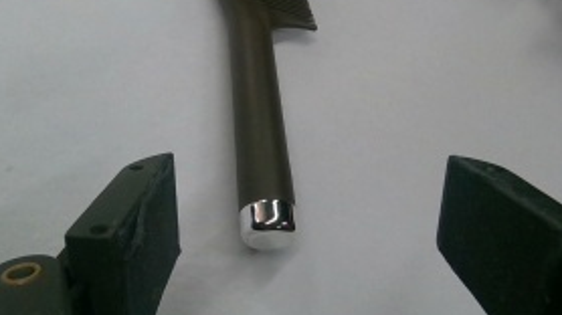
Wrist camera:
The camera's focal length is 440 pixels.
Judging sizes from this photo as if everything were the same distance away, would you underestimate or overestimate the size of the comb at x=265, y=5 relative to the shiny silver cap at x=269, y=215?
underestimate
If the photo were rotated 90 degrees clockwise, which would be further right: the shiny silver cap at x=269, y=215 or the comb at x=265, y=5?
the comb
